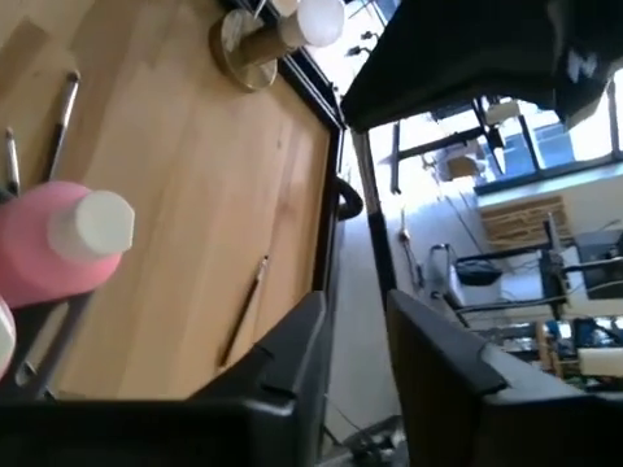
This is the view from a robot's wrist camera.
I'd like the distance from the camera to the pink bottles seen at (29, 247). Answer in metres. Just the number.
0.166

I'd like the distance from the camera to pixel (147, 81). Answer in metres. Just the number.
0.410

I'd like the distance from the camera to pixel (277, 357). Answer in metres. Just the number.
0.069

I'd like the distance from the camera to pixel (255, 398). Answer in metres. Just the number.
0.056

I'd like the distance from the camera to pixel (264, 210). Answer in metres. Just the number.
0.523

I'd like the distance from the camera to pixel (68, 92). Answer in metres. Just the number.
0.340

